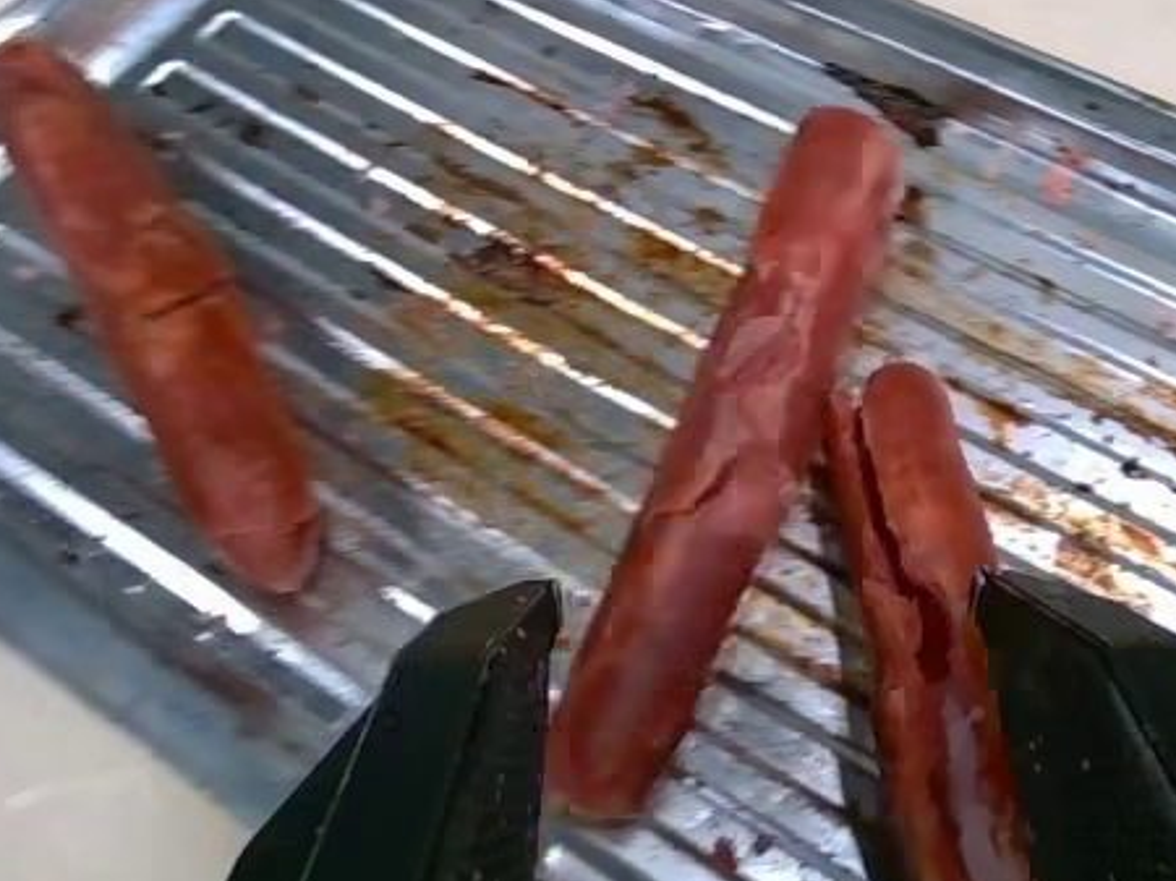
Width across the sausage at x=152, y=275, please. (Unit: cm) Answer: 2.1 centimeters.
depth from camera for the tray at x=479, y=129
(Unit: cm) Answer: 18.2 centimeters.
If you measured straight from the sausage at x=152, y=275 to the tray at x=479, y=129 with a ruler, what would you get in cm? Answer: 6.3 centimeters.
